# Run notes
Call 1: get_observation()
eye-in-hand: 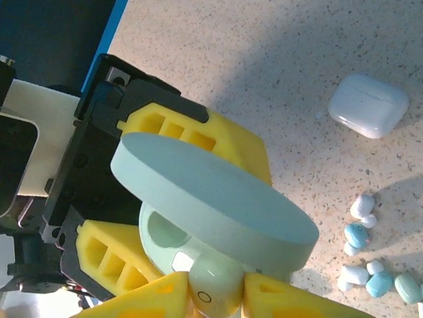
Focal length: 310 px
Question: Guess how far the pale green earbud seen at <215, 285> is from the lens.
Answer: 7.8 centimeters.

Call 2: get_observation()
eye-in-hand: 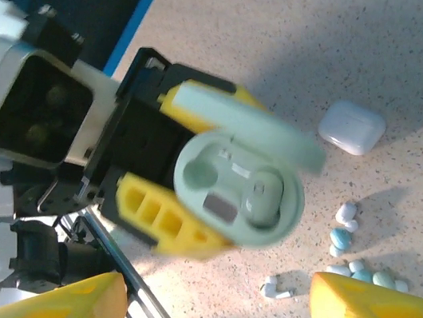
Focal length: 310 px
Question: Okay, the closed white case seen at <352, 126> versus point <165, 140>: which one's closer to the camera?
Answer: Point <165, 140>.

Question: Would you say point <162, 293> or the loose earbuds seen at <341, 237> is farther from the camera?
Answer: Point <162, 293>.

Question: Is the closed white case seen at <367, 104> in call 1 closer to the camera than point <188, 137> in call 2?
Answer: No.

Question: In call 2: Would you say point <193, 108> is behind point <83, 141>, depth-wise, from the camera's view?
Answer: No.

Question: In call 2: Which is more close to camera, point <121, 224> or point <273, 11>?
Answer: Point <121, 224>.

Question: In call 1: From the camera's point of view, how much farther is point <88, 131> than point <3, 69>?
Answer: 2.5 centimeters.

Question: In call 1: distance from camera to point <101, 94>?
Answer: 13.8 centimeters.

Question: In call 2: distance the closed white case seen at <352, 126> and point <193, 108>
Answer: 24.3 centimeters.

